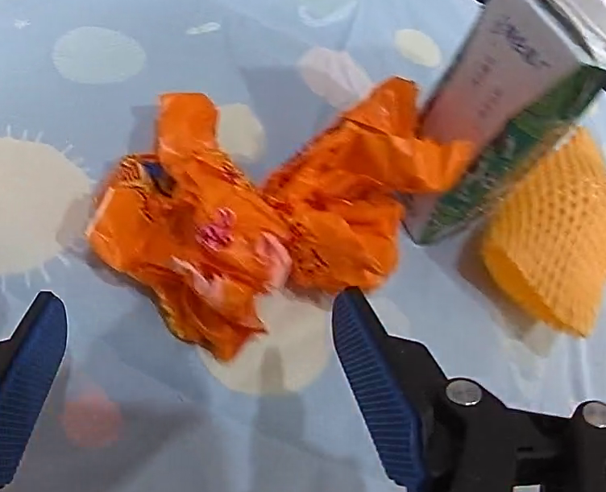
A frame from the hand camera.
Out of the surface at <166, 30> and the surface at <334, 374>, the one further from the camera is the surface at <166, 30>.
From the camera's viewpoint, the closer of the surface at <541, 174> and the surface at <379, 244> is the surface at <379, 244>.
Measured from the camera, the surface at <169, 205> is 16.2 centimeters away.
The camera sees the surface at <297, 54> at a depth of 26.4 centimeters.
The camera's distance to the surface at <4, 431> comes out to 7.1 centimeters.
